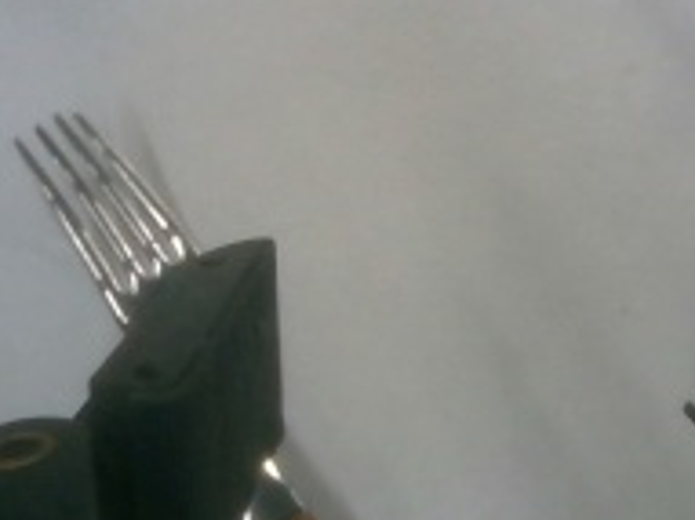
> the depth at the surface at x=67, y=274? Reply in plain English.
The range from the camera to the surface at x=67, y=274 is 0.20 meters.
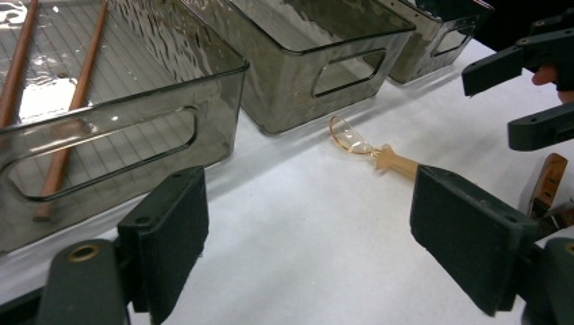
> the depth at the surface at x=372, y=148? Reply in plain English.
The range from the camera to the surface at x=372, y=148 is 0.26 meters.
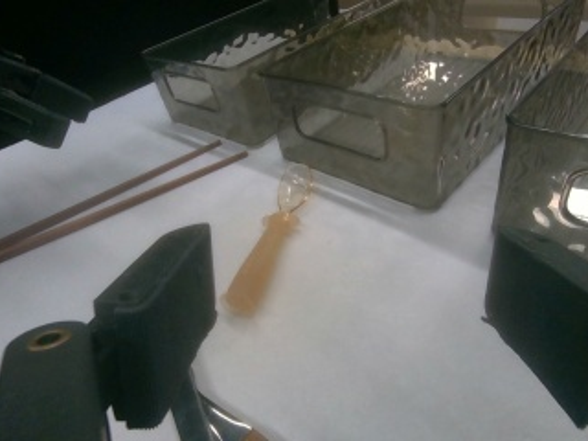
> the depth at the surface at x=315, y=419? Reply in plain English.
The range from the camera to the surface at x=315, y=419 is 0.18 meters.
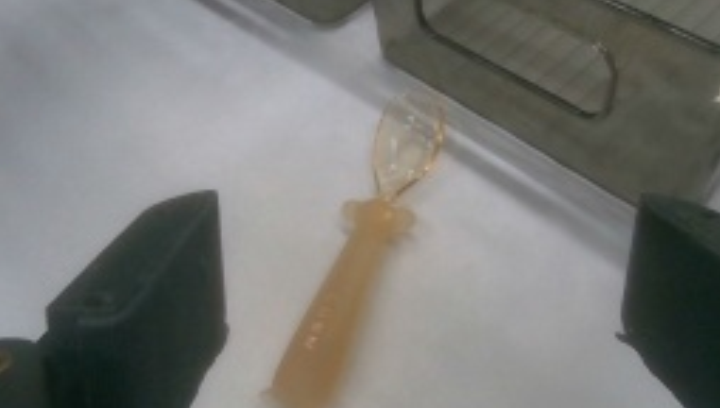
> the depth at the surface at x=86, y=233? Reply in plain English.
The range from the camera to the surface at x=86, y=233 is 0.25 meters.
